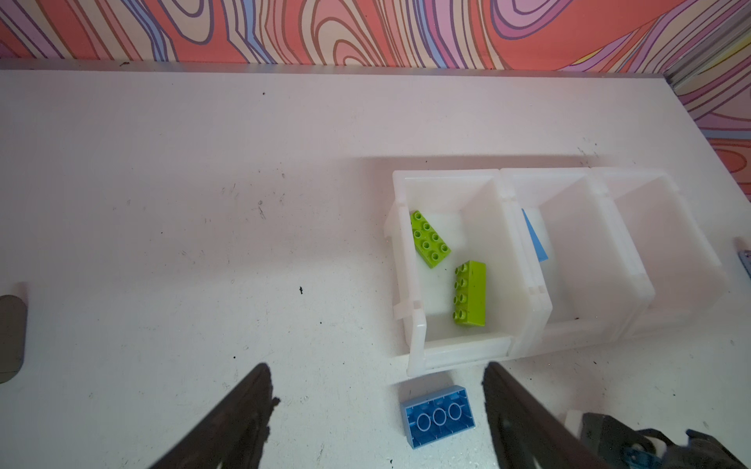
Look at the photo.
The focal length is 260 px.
end-effector offset to the lone upside-down blue lego:
2.4 in right, 6.9 in down, 3.4 in forward
